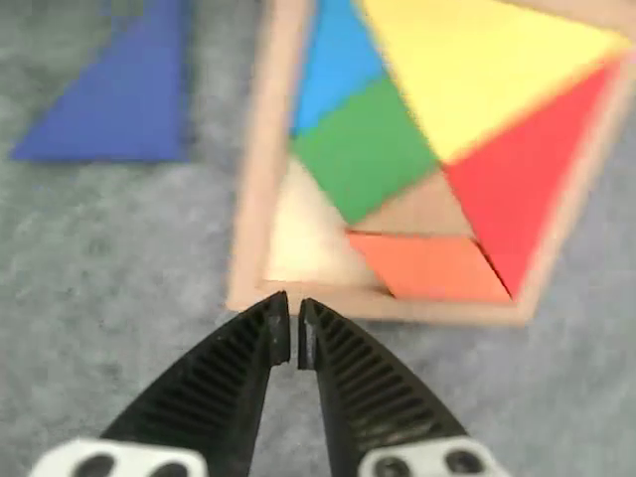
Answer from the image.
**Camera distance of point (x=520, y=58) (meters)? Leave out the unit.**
0.148

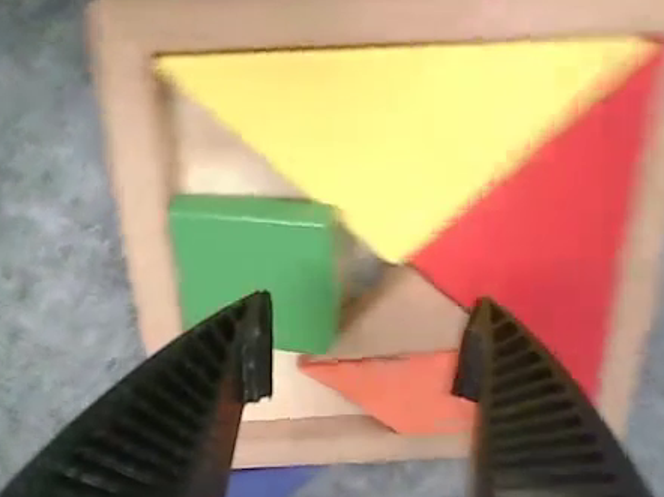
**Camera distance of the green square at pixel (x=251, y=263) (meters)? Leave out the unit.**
0.156

